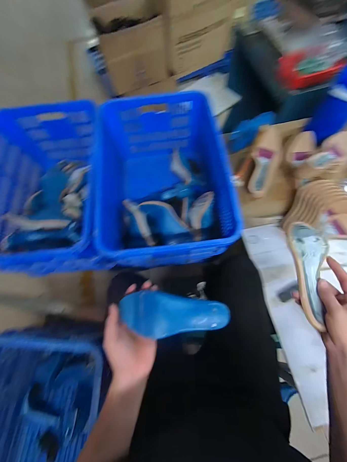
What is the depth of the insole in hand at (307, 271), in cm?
40.1
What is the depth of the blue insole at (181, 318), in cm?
39.4
